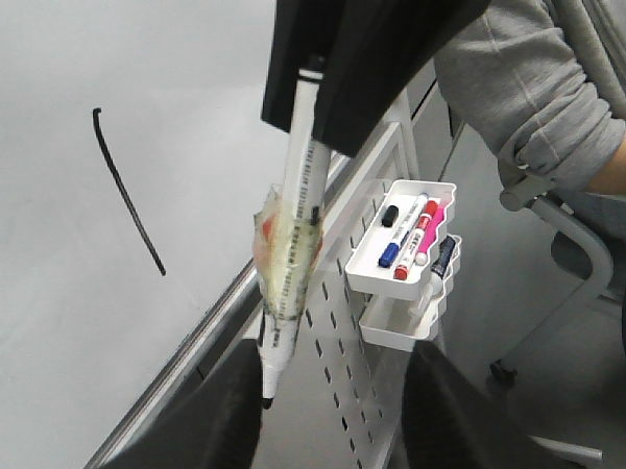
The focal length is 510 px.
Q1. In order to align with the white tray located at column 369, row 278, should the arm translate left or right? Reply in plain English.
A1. Relative to the gripper, the white tray located at column 369, row 278 is on the right.

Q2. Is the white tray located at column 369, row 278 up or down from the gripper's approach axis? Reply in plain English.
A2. To aim directly at the white tray located at column 369, row 278, the end effector must shift, in its own frame, down.

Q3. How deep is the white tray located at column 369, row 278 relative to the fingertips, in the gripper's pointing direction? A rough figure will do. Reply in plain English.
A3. Along where the gripper points, the separation between its tips and the white tray located at column 369, row 278 is 0.40 metres.

